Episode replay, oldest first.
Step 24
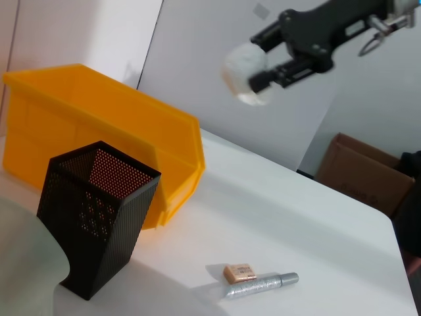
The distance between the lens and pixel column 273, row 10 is 787 mm.
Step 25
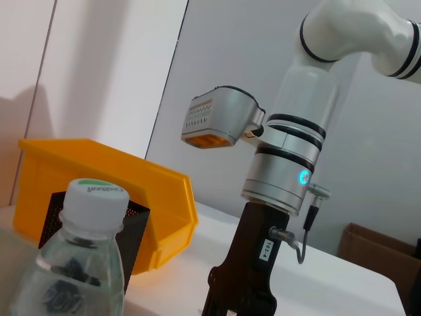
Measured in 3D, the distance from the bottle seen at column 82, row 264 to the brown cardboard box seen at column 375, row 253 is 2551 mm.
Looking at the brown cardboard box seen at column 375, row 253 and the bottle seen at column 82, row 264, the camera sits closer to the bottle.
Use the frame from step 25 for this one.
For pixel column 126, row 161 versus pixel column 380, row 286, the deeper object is pixel column 380, row 286.
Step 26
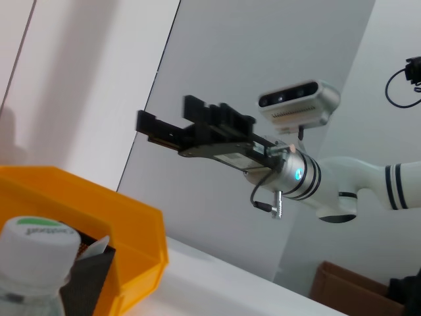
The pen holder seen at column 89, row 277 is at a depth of 350 mm.
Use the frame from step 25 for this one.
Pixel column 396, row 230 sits 2674 mm from the camera.
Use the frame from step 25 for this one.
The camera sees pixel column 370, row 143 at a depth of 2657 mm.
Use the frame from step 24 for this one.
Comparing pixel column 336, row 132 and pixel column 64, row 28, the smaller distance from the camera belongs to pixel column 64, row 28.
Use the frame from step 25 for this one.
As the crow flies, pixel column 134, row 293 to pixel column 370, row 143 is 2499 mm.
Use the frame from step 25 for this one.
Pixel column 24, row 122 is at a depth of 567 mm.
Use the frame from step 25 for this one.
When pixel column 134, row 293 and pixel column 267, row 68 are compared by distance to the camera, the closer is pixel column 134, row 293.
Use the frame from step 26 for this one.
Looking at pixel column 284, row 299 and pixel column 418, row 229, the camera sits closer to pixel column 284, row 299.
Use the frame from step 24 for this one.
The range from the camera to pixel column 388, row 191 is 2486 mm.
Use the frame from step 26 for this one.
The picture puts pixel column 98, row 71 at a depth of 706 mm.
